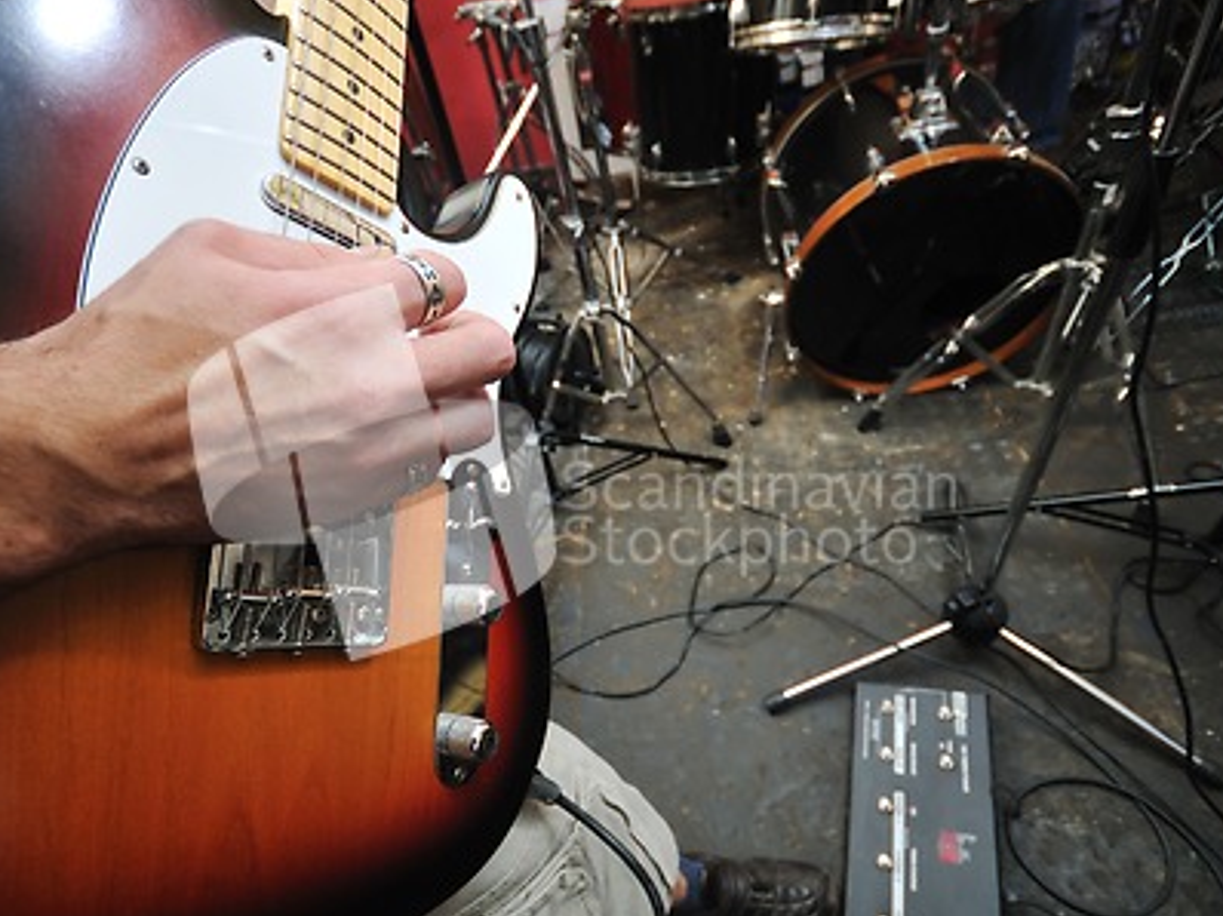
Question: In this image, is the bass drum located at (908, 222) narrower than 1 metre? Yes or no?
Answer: yes

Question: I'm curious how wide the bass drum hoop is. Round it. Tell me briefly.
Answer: About 0.5 metres, judging by the image.

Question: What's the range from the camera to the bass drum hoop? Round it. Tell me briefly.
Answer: The depth is 1.5 metres.

